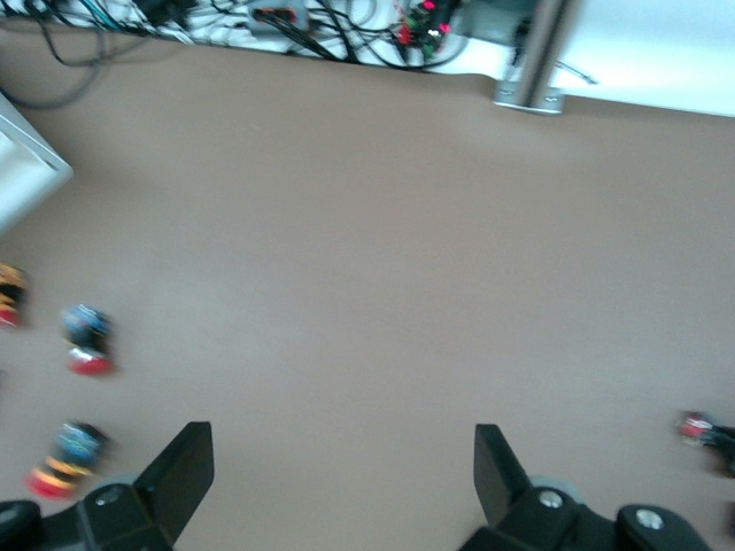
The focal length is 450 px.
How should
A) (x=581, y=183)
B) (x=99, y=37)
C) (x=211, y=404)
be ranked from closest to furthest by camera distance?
(x=211, y=404) → (x=581, y=183) → (x=99, y=37)

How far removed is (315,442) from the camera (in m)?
0.489

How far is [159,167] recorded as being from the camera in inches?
24.25

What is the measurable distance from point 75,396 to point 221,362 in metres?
0.184

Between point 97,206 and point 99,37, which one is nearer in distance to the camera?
point 97,206

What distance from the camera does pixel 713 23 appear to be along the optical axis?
59.5 centimetres

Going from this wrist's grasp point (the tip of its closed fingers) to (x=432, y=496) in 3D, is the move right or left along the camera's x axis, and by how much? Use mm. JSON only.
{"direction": "right", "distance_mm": 74}

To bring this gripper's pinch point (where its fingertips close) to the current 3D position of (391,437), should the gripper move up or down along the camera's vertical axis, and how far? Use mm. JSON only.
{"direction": "down", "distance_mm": 109}

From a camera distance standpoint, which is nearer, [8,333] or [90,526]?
[90,526]

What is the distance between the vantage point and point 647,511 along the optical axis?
0.317 ft

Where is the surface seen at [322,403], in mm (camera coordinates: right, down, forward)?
(-55, 138, 500)

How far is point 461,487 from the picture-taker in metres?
0.462

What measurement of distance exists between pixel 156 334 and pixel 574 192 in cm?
54.2

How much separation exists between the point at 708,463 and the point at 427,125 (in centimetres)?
49.3

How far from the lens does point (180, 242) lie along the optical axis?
22.75 inches

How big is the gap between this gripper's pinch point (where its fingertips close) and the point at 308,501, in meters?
0.357

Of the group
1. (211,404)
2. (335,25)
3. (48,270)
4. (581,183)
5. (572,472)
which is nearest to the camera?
(572,472)

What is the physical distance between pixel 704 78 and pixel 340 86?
0.478m

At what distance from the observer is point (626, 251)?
0.516 m

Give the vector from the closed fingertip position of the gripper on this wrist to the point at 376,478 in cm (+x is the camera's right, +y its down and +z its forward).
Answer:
(1.6, 14.8, 30.8)

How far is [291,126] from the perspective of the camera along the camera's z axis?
0.613 metres

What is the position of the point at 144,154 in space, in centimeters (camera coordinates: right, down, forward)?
(-32.1, -17.8, 62.5)

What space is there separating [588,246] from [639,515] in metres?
0.479

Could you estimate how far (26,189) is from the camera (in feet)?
1.989

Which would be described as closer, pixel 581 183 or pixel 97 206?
pixel 581 183

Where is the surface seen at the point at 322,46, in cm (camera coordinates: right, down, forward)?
(-7.1, -33.8, 64.0)

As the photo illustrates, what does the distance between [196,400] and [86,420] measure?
13.6 cm
